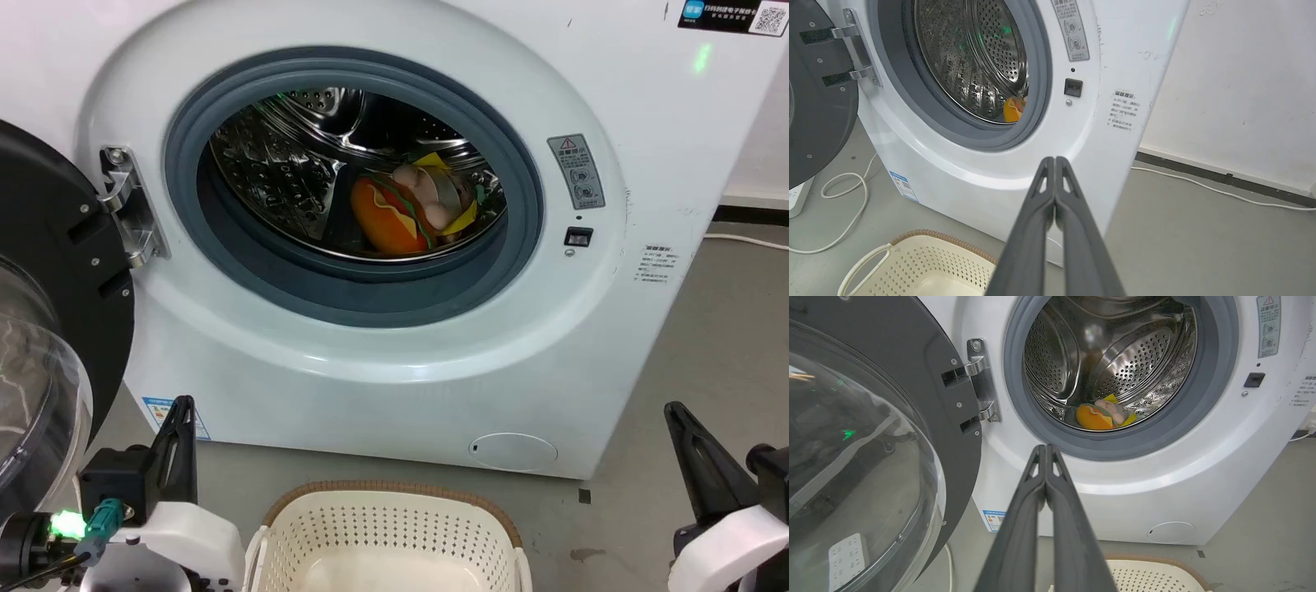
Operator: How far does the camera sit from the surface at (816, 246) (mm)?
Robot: 574 millimeters
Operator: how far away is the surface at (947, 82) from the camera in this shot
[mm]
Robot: 519 millimeters
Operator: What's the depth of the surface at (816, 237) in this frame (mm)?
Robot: 593 millimeters
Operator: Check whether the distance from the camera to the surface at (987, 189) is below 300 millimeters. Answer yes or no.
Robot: No
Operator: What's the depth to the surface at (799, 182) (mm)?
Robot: 413 millimeters
